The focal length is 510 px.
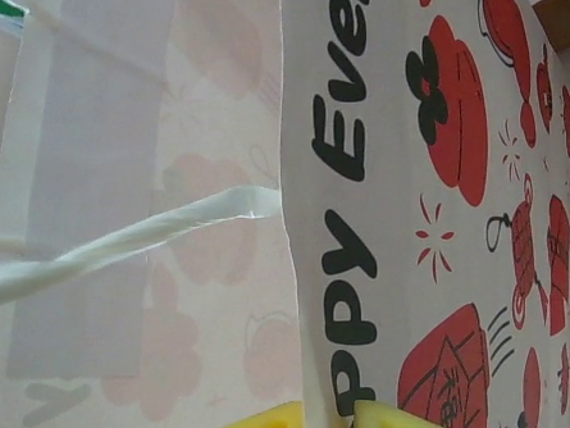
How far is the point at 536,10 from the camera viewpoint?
11.13 inches

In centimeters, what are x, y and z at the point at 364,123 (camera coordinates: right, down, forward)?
(1.7, -2.0, 11.0)

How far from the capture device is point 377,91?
11.6cm

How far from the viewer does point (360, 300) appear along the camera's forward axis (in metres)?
0.099

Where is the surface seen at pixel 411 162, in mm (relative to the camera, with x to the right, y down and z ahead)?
(33, -13, 128)

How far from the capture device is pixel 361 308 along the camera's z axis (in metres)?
0.099

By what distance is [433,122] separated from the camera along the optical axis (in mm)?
141

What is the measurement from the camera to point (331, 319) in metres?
0.088

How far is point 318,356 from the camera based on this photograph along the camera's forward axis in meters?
0.081

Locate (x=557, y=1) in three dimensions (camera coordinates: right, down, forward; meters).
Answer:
(0.153, -0.119, 0.276)

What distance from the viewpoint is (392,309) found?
110 millimetres

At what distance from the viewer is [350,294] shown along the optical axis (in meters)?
0.096

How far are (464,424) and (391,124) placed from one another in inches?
3.41
